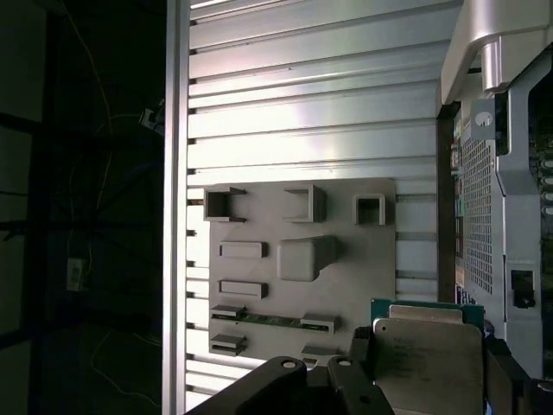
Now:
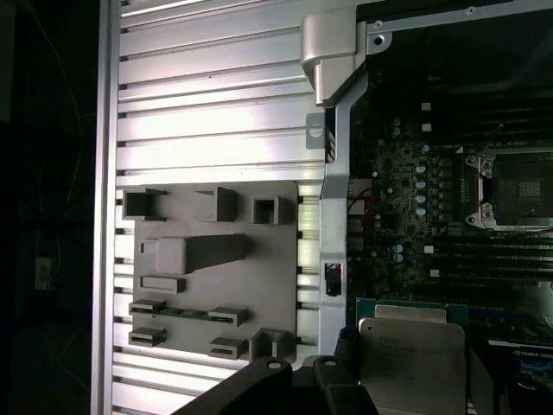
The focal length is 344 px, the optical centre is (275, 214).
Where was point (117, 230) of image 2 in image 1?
[188, 232]
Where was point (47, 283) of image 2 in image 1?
[80, 284]
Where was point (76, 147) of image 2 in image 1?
[105, 148]
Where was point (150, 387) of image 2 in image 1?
hidden
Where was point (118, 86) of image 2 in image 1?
[188, 81]
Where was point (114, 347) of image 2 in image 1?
[186, 354]
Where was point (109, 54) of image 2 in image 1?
[177, 47]
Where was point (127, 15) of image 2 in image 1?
[197, 6]
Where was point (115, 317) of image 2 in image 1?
[187, 323]
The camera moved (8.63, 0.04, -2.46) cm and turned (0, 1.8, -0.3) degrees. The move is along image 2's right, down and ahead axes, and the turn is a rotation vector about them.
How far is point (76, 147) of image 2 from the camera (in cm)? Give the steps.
In image 1: (105, 148)
Lens distortion: small
With the camera's turn undone = (105, 148) rotated by (0, -1.8, 0.3) degrees = (92, 146)
Parallax in x = 92 - 76 = 16 px
Pixels from centre = 92 - 275 = -183 px
Depth = (focal length * move right - pixels from centre * move ahead) / parallax = (344 * 8.63 - (-183) * (-2.46)) / 16 = (2968.72 - 450.18) / 16 = 2518.54 / 16 = 157.4 cm
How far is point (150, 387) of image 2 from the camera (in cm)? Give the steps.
In image 1: hidden, so can't triangulate
Estimated depth ≈ 42.1 cm
